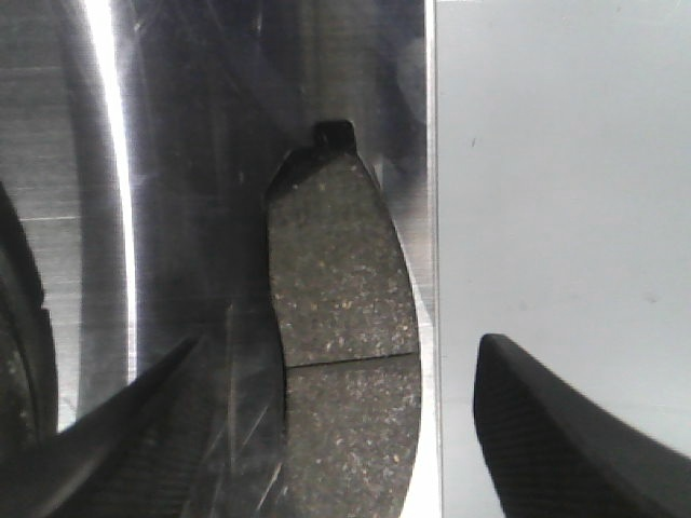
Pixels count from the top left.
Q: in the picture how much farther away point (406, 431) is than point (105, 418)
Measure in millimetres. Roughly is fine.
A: 55 millimetres.
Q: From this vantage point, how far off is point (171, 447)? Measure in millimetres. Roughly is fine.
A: 107 millimetres.
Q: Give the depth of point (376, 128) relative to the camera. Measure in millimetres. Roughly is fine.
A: 136 millimetres.
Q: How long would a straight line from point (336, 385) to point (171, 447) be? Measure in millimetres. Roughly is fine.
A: 43 millimetres.
